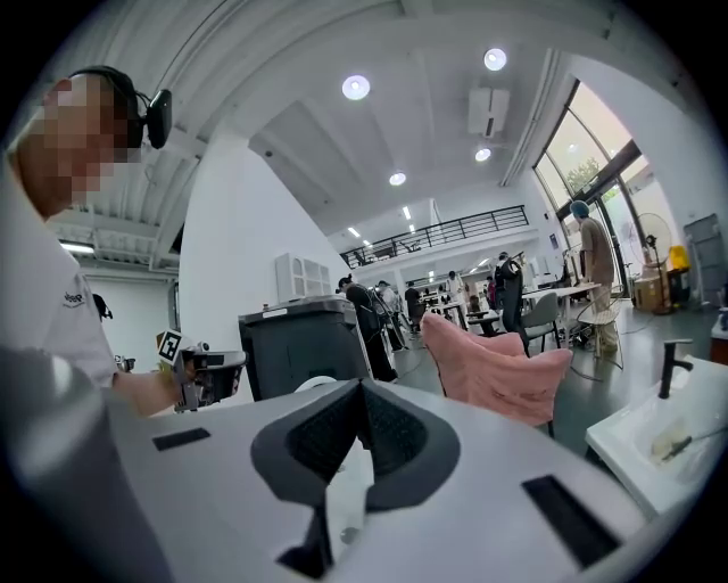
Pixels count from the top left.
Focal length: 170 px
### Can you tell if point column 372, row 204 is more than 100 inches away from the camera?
yes

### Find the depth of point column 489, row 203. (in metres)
4.774 metres

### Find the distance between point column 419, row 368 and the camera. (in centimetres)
240.1 centimetres

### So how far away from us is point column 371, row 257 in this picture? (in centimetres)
632.3 centimetres

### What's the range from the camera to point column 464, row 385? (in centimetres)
62.6 centimetres

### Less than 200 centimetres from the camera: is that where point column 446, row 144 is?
no

